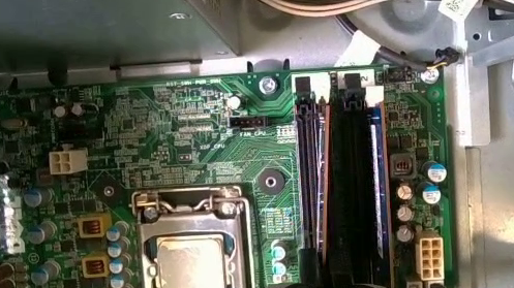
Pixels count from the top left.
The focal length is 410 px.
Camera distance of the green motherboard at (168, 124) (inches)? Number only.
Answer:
7.3
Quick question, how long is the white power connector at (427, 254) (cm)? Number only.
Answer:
2.1
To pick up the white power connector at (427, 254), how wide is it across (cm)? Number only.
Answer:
1.2
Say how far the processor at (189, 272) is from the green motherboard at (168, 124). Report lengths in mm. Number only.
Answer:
68
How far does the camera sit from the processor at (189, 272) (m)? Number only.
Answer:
0.184
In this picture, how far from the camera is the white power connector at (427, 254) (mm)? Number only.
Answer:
176
